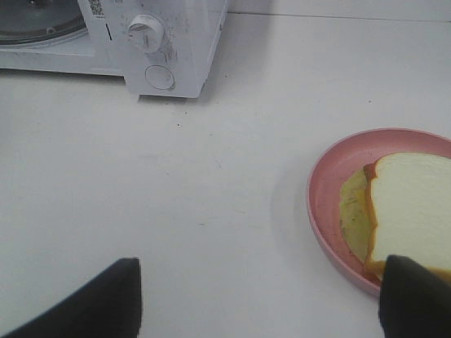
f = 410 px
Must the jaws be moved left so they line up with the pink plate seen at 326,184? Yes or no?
no
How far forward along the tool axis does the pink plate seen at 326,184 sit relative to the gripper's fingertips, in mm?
around 307 millimeters
